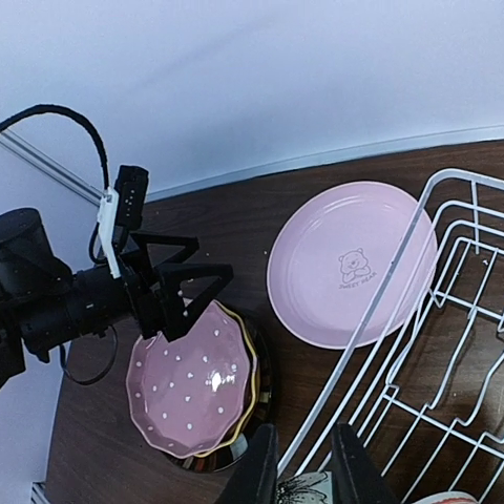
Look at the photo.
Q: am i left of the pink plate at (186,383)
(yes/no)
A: no
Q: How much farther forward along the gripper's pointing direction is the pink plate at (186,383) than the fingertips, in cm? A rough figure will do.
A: about 23 cm
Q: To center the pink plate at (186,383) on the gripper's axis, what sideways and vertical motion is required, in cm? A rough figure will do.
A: left by 14 cm, down by 22 cm
